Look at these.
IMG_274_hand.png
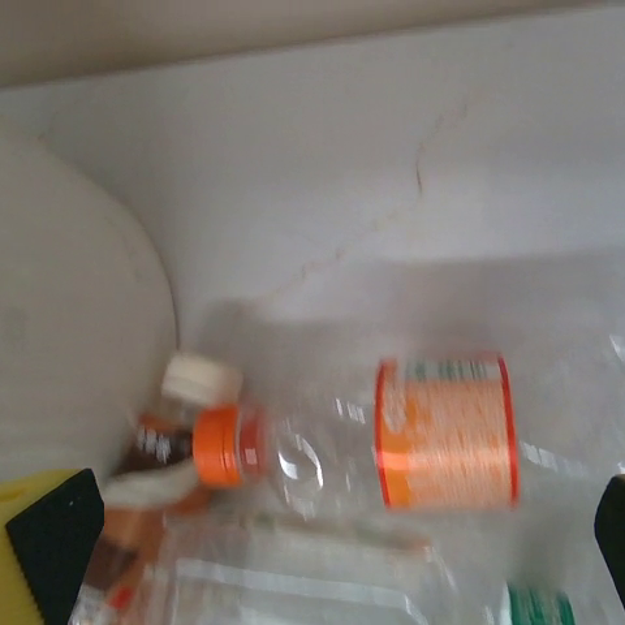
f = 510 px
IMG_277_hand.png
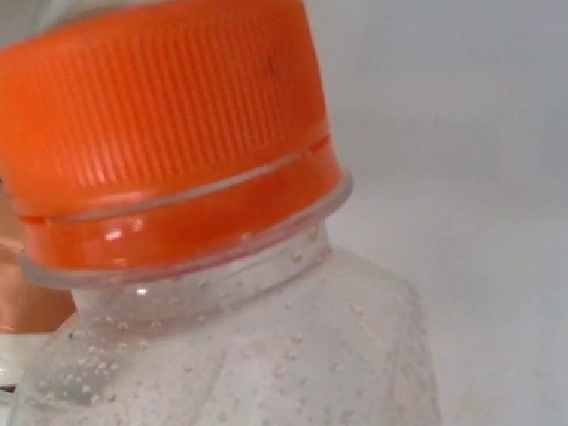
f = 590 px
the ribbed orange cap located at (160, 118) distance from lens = 6.0 centimetres.
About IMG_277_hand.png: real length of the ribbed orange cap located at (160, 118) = 3.8 centimetres.
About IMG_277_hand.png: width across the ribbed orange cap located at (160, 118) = 2.6 centimetres.
